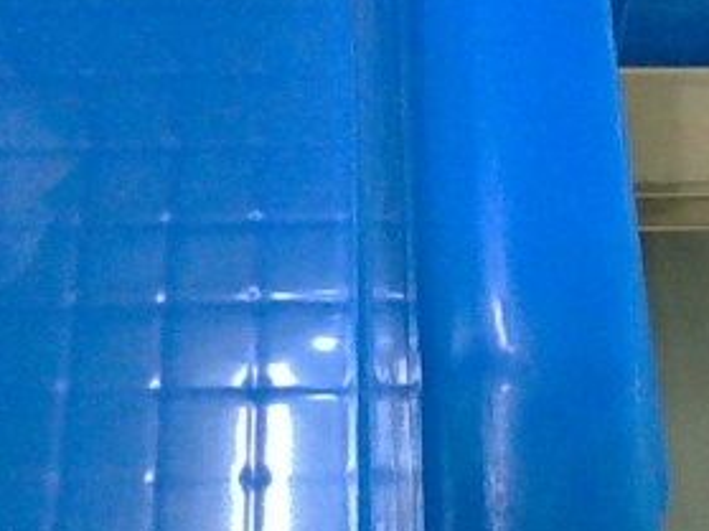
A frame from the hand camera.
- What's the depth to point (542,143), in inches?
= 3.1
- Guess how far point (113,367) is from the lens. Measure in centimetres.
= 23.6
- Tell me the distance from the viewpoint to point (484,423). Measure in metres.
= 0.071
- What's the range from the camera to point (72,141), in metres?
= 0.259
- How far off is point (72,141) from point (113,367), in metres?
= 0.061
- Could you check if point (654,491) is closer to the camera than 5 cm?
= No
